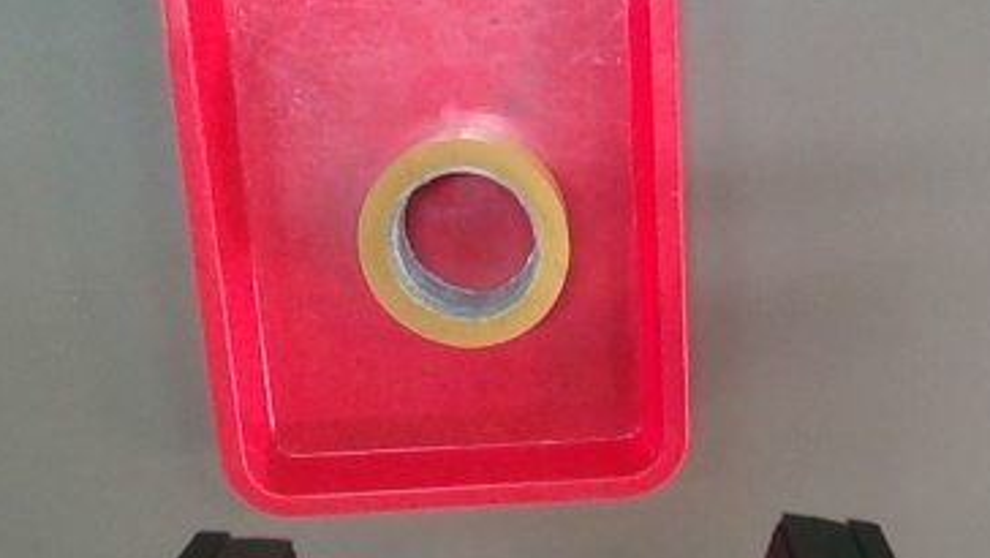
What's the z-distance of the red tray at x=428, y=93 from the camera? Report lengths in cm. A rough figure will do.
58
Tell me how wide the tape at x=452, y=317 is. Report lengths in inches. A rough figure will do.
4
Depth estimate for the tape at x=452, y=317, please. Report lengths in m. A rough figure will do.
0.57
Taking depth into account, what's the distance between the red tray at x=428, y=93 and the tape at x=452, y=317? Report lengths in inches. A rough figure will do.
5
